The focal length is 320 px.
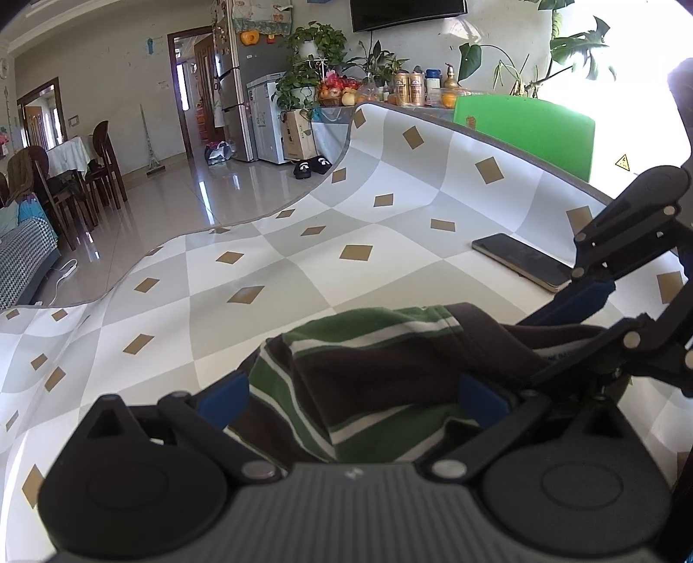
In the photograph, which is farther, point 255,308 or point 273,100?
point 273,100

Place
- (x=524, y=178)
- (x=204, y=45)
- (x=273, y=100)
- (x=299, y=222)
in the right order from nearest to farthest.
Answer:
(x=524, y=178) → (x=299, y=222) → (x=273, y=100) → (x=204, y=45)

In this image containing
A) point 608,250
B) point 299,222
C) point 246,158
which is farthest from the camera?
point 246,158

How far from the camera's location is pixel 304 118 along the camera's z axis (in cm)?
190.1

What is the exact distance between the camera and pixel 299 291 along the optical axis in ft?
1.372

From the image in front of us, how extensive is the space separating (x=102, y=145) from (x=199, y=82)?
2355 millimetres

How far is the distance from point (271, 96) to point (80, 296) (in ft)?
6.086

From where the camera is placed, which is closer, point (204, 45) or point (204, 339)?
point (204, 339)

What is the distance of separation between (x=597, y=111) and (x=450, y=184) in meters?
0.951

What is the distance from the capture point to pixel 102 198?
2.332 metres

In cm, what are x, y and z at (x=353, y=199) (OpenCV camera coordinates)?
(0.0, -23.0, 73.4)

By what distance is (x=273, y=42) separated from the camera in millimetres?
2156

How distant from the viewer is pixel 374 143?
0.727 metres

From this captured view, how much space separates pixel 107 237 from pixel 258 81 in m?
1.630

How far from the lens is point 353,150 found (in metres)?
0.798

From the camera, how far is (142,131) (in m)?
3.355

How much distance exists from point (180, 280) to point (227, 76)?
2.866 m

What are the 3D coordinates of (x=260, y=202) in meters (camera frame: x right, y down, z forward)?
(-0.535, -0.550, 1.748)

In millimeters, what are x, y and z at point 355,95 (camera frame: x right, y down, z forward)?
(13, -1236, 1687)

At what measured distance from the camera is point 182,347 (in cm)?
34.9

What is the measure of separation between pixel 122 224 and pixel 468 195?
2.309m

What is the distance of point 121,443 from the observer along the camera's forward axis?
58 millimetres
